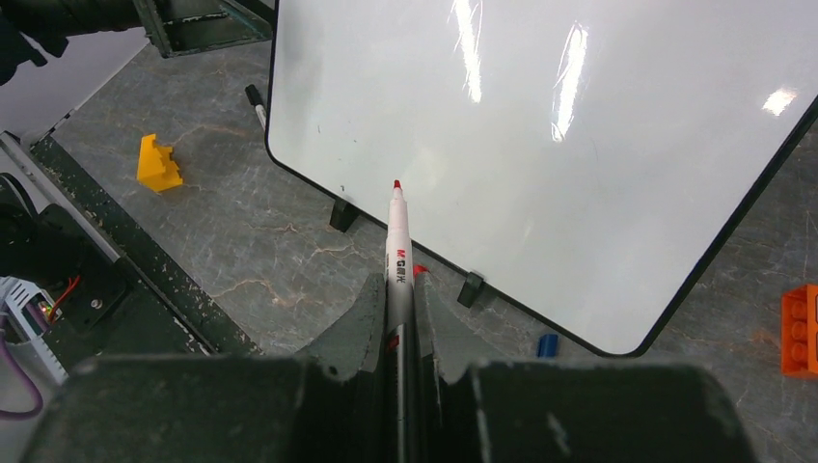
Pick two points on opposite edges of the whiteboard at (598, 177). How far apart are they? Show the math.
Actual span ≈ 36.9 cm
Edge pixels: (307, 177), (758, 177)
Span in the image = 758 - 307 = 451 px
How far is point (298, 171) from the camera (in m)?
0.450
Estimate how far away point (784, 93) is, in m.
0.214
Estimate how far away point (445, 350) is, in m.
0.080
